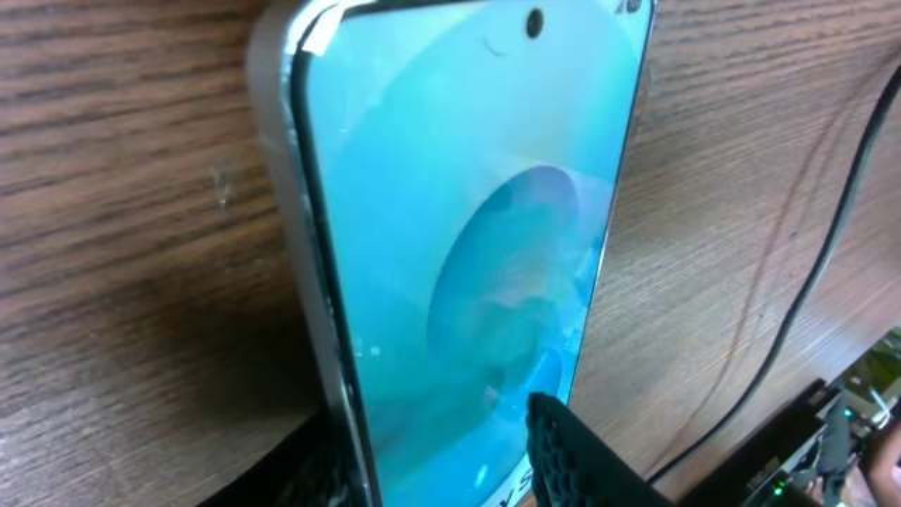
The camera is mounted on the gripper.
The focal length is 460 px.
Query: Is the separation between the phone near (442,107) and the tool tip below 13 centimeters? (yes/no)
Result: yes
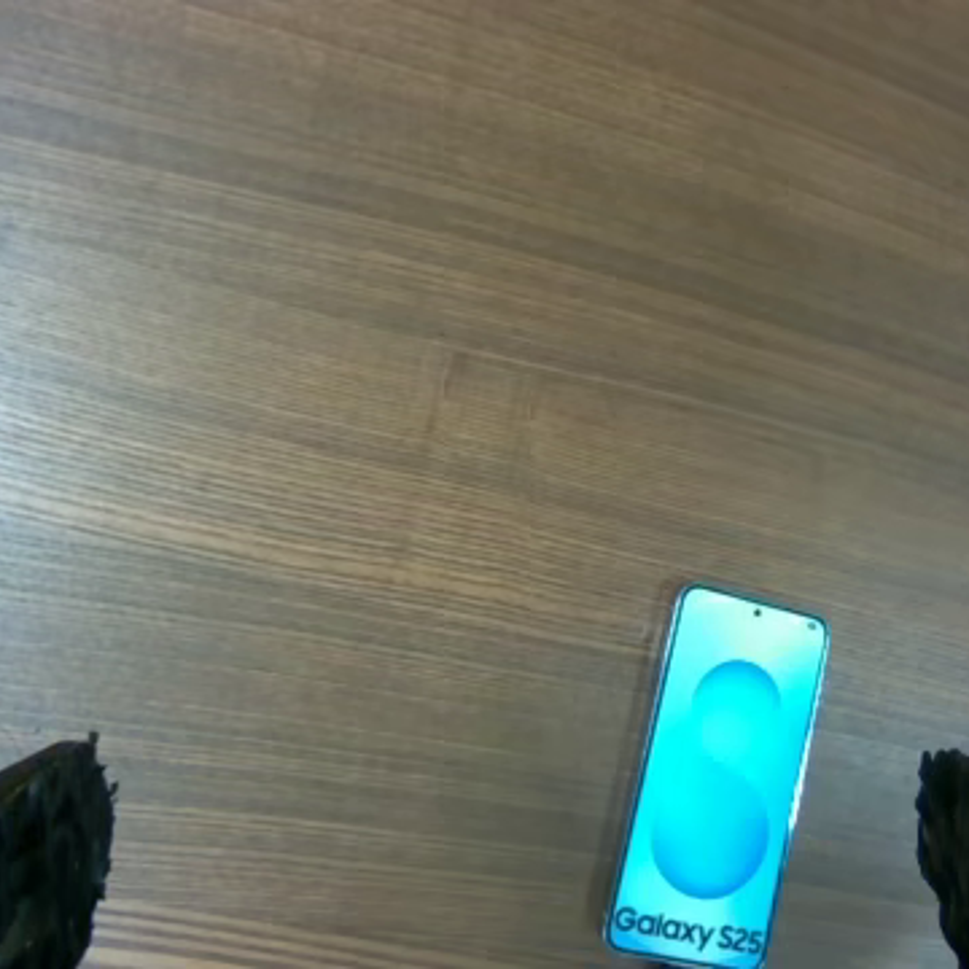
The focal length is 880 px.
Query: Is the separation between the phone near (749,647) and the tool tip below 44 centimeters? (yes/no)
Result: yes
